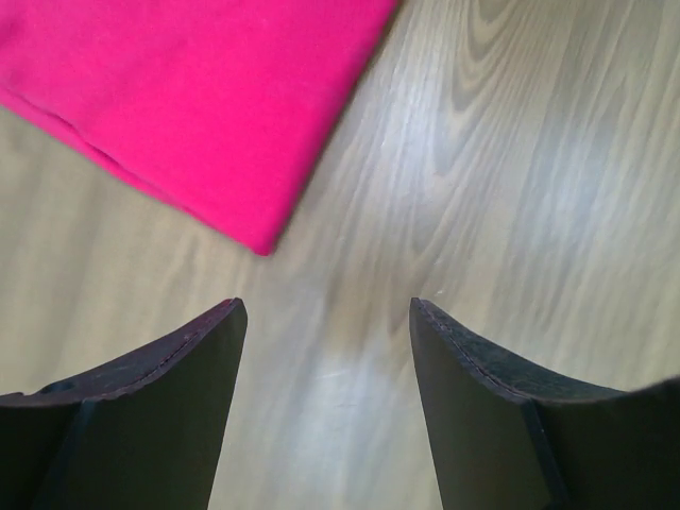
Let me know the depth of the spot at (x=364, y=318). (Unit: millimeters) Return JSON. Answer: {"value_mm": 231}
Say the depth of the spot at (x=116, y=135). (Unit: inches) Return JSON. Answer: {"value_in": 9.6}
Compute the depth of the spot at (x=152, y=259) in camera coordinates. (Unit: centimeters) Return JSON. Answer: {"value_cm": 25.8}
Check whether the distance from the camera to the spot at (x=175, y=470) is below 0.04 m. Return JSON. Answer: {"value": false}
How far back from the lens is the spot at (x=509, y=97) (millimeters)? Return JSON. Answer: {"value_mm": 219}
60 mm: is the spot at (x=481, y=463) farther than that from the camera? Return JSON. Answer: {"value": true}
